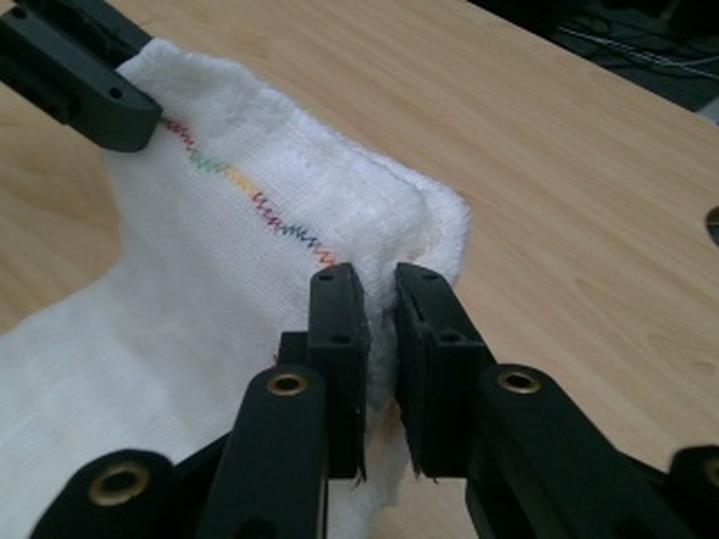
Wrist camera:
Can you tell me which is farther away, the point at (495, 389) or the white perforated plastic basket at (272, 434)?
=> Not in this picture.
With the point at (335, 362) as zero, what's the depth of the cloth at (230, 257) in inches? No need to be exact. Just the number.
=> 2
